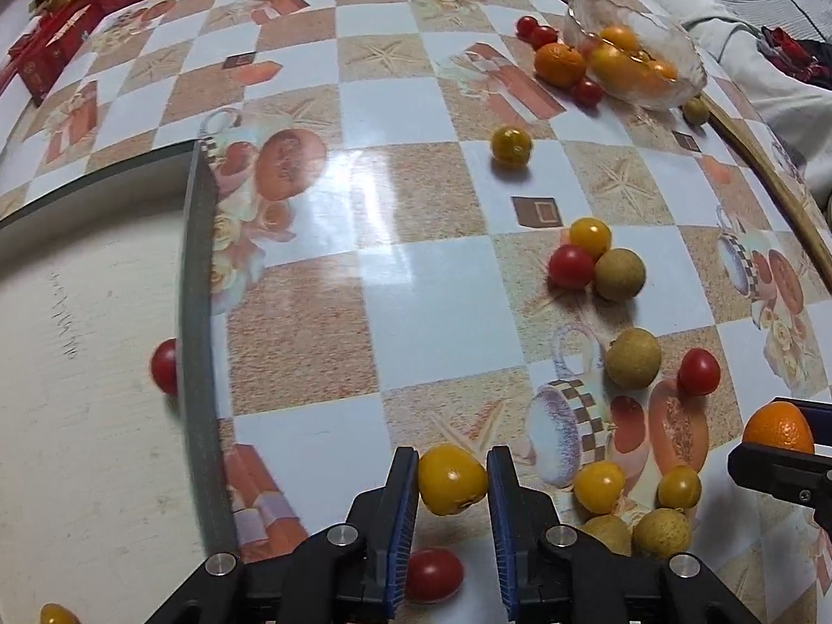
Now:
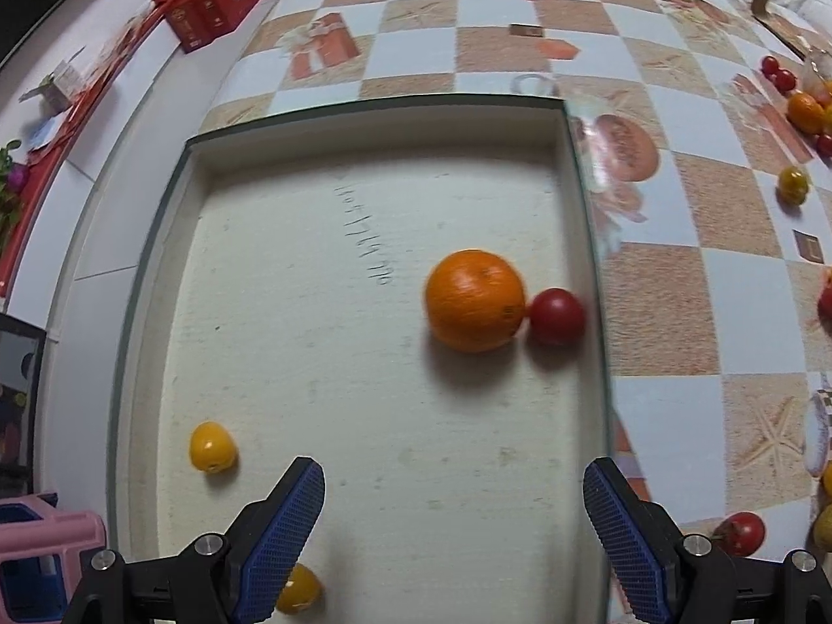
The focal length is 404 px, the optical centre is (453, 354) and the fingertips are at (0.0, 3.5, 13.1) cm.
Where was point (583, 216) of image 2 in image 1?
[185, 263]
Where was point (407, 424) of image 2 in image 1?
[91, 482]
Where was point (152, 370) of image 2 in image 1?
out of view
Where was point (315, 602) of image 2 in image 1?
out of view
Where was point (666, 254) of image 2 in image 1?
[313, 268]
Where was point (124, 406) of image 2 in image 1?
out of view
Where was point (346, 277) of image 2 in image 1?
[51, 356]
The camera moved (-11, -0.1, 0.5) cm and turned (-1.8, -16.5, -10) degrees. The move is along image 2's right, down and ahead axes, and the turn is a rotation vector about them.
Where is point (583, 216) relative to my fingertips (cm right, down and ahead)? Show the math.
Match in image 1: (185, 263)
Lens distortion: too large to triangulate
Estimated depth ~ 14.9 cm
Right of the camera ~ 5.2 cm
Down from the camera ~ -5.5 cm
Offset = (right, down, depth) - fingertips = (5.2, -5.5, 14.9) - (0.0, 3.5, 13.1) = (5.2, -9.0, 1.8) cm
If I closed now, would that point be between the fingertips? no
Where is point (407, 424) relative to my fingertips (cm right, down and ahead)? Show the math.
Match in image 1: (91, 482)
Lens distortion: too large to triangulate
Estimated depth ~ 15.9 cm
Right of the camera = (x - centre x) * depth / focal length = (407 - 453) * 15.9 / 404 = -1.8 cm
Down from the camera = (y - centre y) * depth / focal length = (424 - 354) * 15.9 / 404 = 2.8 cm
Offset = (right, down, depth) - fingertips = (-1.8, 2.8, 15.9) - (0.0, 3.5, 13.1) = (-1.8, -0.7, 2.8) cm
If I closed now, would that point be between the fingertips? no
